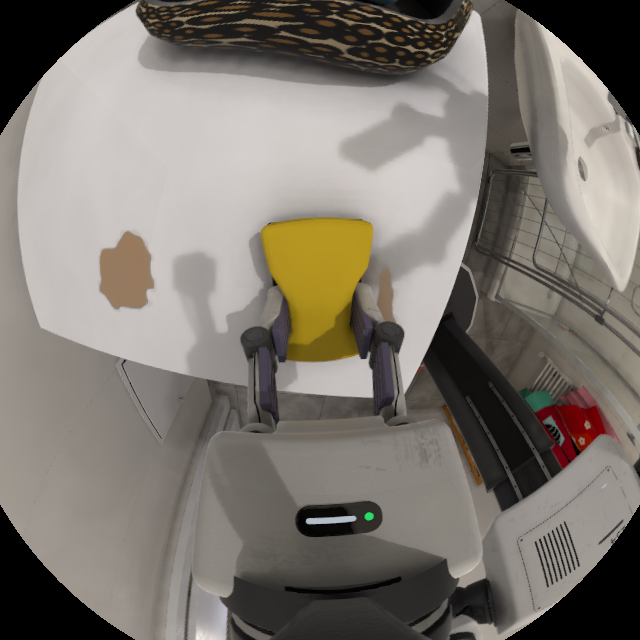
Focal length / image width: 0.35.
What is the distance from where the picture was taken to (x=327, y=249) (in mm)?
113

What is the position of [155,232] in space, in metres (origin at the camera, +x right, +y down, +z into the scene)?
(-0.126, -0.067, 0.129)

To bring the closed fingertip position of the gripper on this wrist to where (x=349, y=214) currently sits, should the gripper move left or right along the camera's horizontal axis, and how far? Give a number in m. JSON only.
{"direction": "right", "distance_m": 0.019}

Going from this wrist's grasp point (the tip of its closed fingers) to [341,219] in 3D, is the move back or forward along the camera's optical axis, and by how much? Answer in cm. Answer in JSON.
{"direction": "back", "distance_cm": 2.8}

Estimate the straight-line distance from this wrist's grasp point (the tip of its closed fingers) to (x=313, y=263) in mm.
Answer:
33

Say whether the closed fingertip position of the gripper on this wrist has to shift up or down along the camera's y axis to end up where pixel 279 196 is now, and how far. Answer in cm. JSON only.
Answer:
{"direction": "up", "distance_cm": 7.4}

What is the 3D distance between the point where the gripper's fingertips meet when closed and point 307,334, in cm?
1.6

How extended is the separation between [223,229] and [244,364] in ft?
0.382

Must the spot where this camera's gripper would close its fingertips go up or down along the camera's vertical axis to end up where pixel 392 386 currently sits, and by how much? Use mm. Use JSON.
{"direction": "down", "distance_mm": 30}

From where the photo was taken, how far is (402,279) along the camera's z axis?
15.6 cm

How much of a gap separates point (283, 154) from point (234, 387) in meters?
1.476

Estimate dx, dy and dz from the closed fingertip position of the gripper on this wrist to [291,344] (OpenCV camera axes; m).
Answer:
(-0.019, 0.020, 0.005)

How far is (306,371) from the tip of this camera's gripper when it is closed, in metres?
0.079

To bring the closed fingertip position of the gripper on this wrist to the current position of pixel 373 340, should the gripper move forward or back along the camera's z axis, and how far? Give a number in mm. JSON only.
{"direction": "back", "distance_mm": 29}

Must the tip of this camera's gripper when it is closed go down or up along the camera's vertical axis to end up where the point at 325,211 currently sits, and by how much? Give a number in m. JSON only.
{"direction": "up", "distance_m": 0.065}

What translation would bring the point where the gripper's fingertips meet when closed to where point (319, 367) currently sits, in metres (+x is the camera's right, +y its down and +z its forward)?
(-0.001, 0.046, 0.057)

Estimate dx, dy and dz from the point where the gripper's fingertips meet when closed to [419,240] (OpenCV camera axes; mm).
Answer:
(71, -52, 5)

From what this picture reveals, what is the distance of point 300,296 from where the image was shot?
12.5 centimetres

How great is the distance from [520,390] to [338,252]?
204.4 cm

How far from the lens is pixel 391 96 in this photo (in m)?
0.089
